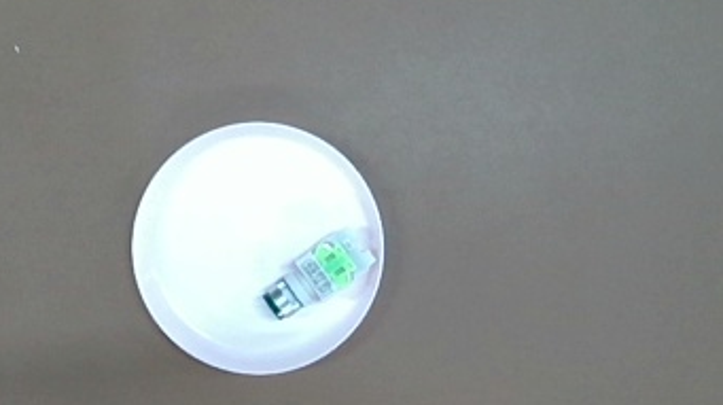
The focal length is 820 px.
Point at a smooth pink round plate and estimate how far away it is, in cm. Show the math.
Location: (255, 247)
Edge pixels: (130, 249), (384, 249)
Size in the image = 384 - 130 = 254 px
Physical size ≈ 18.7 cm
Distance from the camera = focal length * physical size / size in the image = 820 * 18.7 / 254 = 60.4 cm
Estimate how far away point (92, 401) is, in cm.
63.4
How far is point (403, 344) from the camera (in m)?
0.625
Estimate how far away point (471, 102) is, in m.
0.604
